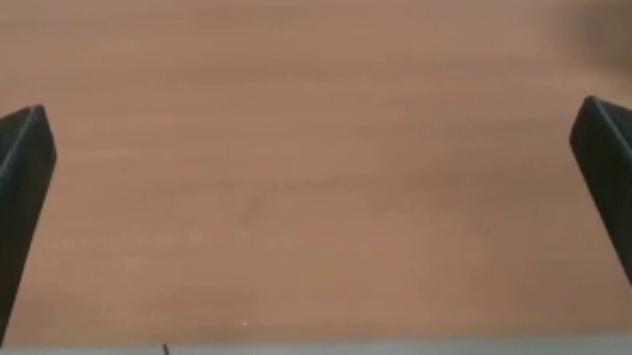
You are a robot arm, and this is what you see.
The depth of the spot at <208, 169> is 0.491 m.
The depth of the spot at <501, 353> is 0.415 m.
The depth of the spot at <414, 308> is 0.400 m.
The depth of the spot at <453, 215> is 0.457 m.
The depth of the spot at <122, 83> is 0.575 m.
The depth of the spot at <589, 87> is 0.571 m.
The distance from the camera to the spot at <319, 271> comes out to 0.419 m.
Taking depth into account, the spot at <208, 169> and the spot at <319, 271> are 0.121 m apart.
